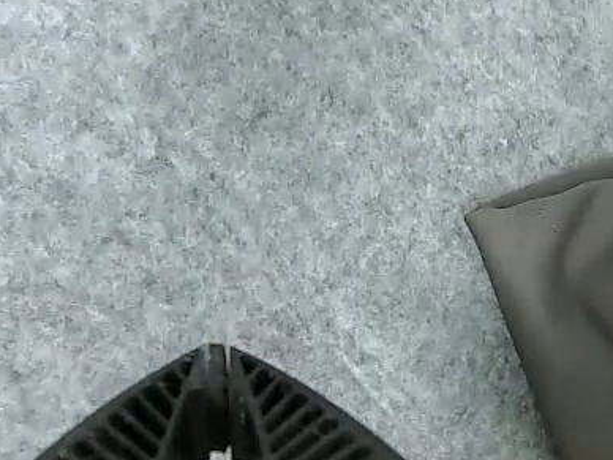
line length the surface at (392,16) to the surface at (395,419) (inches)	5.1
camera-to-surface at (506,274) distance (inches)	9.4
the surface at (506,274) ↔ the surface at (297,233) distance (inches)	2.7
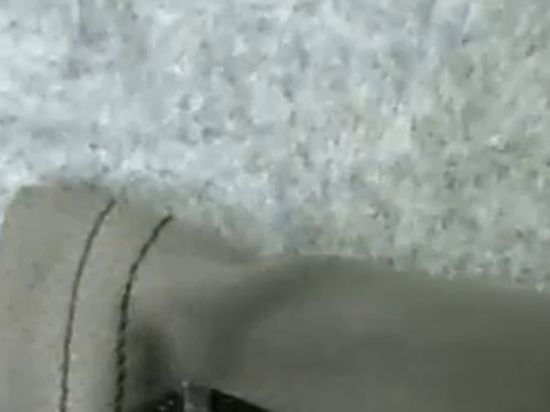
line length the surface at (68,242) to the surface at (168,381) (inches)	0.8
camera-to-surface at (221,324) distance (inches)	4.6
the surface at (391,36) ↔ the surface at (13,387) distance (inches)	2.5
